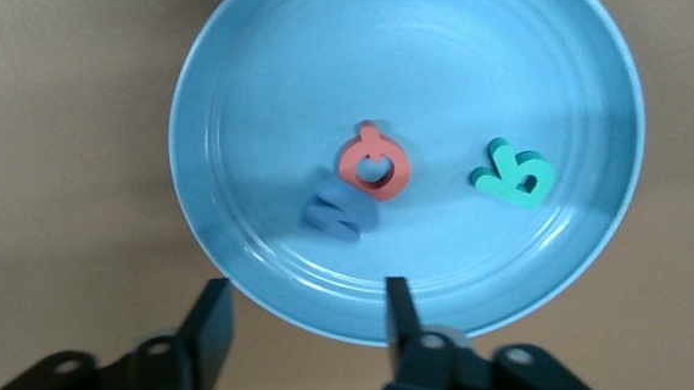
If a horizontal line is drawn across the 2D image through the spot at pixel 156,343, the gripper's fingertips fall above it.
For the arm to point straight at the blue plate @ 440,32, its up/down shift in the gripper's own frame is 94 millimeters up.
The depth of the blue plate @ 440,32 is 196 millimeters.
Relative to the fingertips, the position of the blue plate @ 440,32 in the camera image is higher.
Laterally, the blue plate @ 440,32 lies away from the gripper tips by 53 millimeters to the right.
